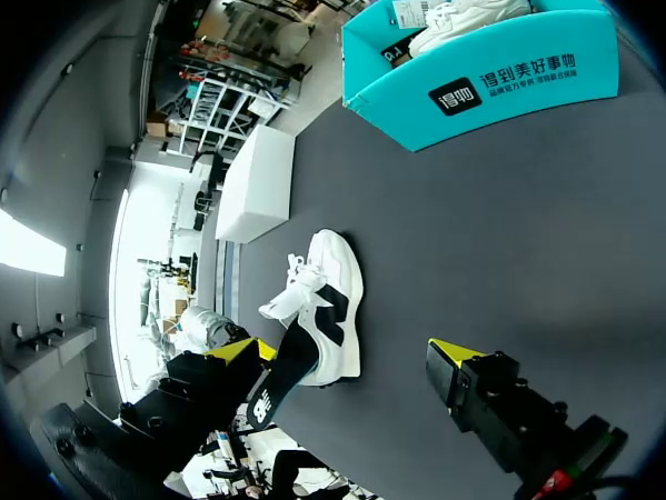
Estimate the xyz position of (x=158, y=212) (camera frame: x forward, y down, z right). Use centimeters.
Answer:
(350.4, -73.5, -333.1)

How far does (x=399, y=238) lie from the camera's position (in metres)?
0.361

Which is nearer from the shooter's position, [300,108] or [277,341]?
[277,341]

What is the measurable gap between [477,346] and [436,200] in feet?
0.699

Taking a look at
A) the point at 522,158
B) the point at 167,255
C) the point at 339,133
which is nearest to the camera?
the point at 522,158

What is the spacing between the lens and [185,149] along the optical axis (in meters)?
3.961

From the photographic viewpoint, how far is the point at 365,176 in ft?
1.446

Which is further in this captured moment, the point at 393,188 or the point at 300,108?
the point at 300,108

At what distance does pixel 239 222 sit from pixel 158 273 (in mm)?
1320

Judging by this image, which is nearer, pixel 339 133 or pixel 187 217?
pixel 339 133

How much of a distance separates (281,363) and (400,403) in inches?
7.95

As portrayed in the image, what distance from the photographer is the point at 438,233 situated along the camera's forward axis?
308 mm

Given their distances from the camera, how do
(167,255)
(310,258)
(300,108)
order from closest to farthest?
(310,258)
(300,108)
(167,255)

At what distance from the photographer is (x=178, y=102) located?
2472 millimetres

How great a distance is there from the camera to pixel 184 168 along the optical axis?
393.2 cm

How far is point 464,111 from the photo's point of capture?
0.236 m

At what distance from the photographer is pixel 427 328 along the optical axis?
0.986ft

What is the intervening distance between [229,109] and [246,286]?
4101 mm

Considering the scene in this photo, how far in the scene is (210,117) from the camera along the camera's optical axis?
9.903 feet

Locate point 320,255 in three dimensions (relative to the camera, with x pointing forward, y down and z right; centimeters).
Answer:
(42.0, 0.9, -2.2)

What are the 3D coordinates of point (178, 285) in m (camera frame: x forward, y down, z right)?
(3.536, 0.605, -2.812)

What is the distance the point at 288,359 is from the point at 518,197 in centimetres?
39.8

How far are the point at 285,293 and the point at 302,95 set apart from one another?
3.255 meters
